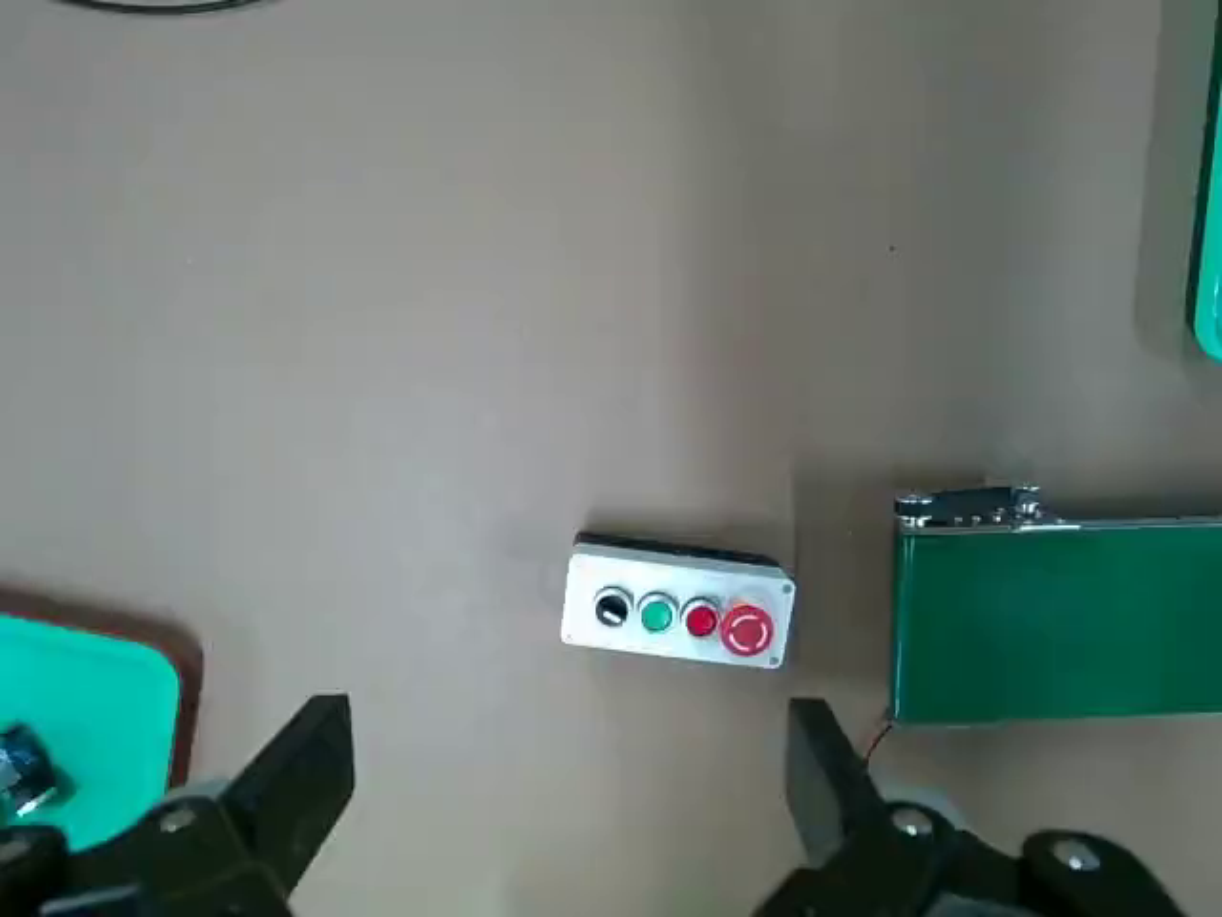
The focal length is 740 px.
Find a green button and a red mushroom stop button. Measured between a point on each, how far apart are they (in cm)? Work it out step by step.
Green button: pixel (655, 612), depth ≈ 54.6 cm
Red mushroom stop button: pixel (749, 629), depth ≈ 53.9 cm
Difference across the image ≈ 6.9 cm
Depth difference = 54.6 − 53.9 = 0.7 cm
Straight-line distance = √(difference across the image² + depth difference²) = √(6.9² + 0.7²) = 6.9 cm
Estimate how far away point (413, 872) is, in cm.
66.2
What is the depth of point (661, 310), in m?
0.59
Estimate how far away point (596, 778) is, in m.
0.65
